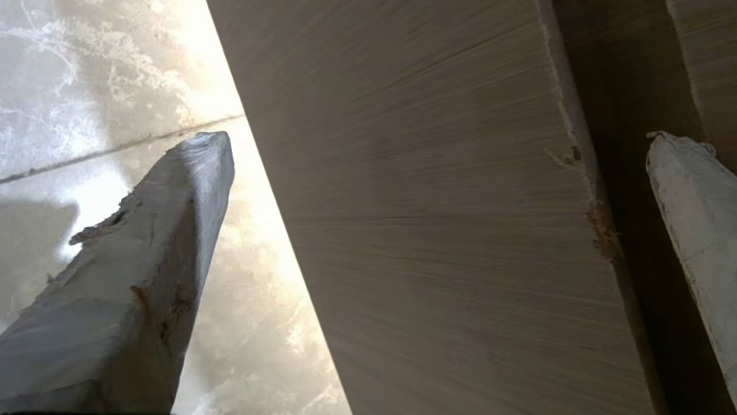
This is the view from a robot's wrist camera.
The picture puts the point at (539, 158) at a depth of 0.15 meters.
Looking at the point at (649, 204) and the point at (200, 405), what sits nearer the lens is the point at (649, 204).
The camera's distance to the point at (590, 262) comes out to 0.15 meters.
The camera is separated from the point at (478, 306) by 0.20 meters.
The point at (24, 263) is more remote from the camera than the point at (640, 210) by 0.36 meters.
